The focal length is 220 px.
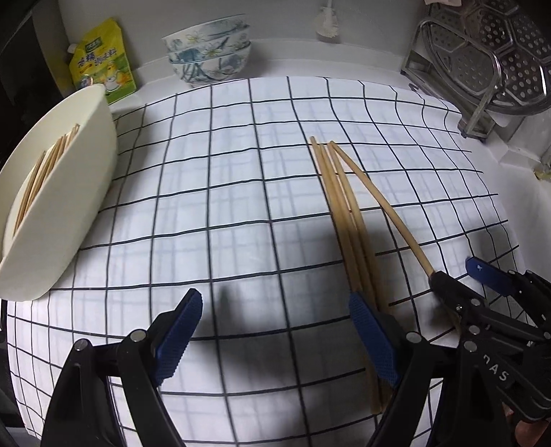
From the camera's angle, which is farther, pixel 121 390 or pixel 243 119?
pixel 243 119

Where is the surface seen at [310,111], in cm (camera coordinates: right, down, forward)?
(4.0, -12.9, 22.9)

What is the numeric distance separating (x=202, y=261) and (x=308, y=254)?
7.4 centimetres

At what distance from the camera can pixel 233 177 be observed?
18.2 centimetres

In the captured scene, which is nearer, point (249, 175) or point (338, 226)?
point (338, 226)

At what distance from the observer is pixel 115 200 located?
0.17 meters

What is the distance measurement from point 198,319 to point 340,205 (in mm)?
130

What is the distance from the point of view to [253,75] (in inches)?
11.26

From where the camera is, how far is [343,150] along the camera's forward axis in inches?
7.92

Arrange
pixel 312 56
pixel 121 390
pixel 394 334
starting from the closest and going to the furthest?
1. pixel 394 334
2. pixel 121 390
3. pixel 312 56

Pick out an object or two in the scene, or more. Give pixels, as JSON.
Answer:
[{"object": "cream oval tray", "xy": [79, 215]}]

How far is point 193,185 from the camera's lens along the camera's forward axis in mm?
179

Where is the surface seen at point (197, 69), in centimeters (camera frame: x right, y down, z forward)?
(-9.6, -19.3, 21.4)

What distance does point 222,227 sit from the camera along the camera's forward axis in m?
0.16

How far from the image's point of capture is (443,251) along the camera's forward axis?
0.15 m

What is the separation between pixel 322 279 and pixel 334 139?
5.63 inches

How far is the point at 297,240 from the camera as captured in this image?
15.6 centimetres

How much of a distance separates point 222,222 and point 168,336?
0.10 m
